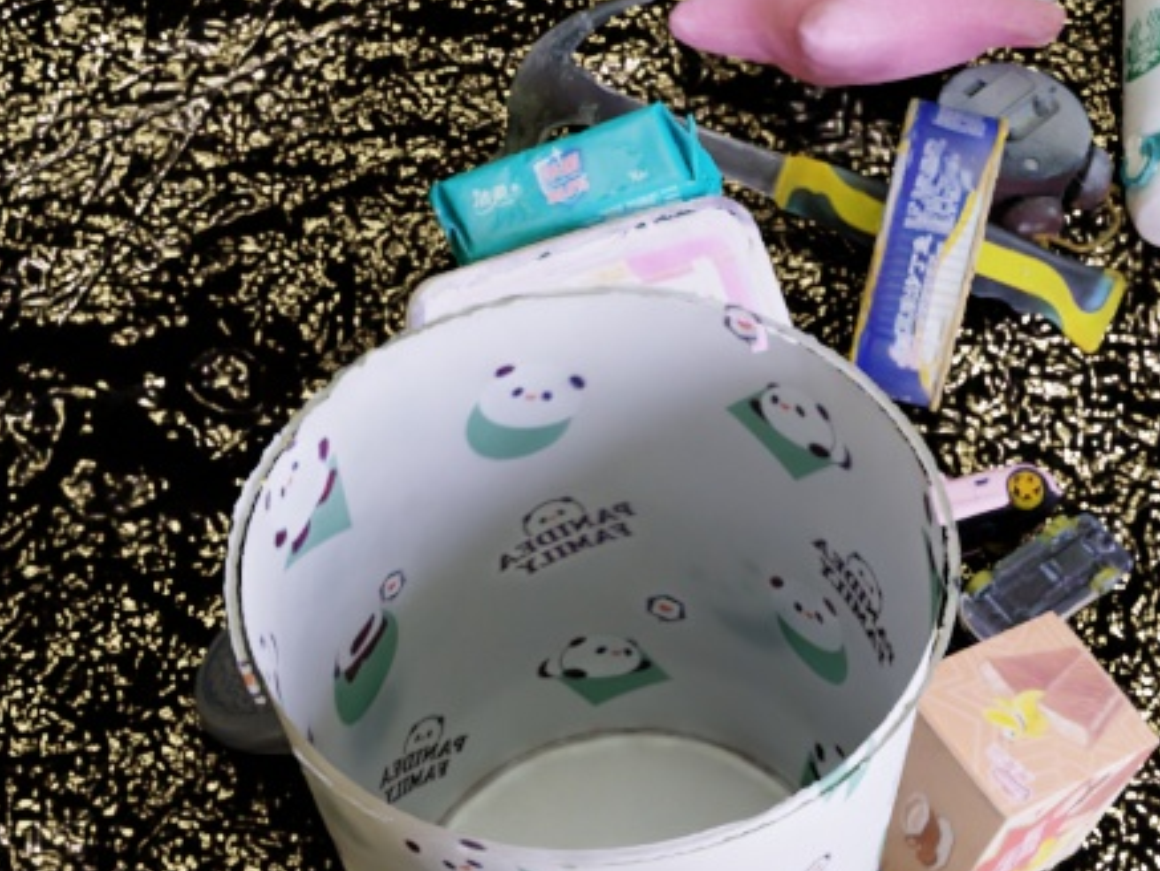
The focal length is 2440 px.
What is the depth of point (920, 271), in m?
1.163
